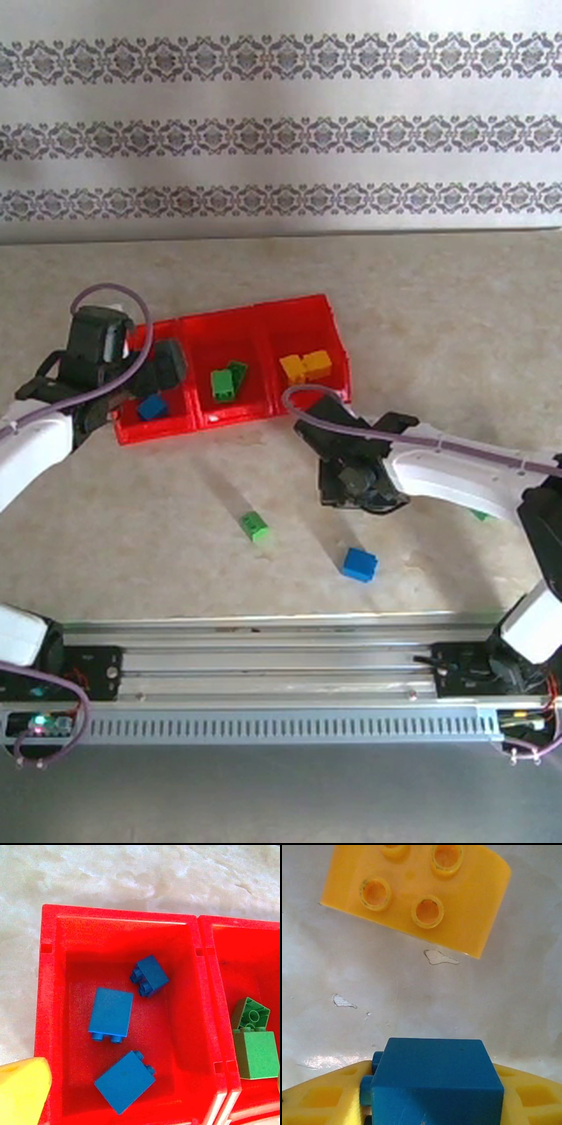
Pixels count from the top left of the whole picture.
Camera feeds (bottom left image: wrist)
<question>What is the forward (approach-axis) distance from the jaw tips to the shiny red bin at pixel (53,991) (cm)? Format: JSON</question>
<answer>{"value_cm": 5.9}</answer>
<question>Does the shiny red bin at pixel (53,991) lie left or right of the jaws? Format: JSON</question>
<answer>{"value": "left"}</answer>
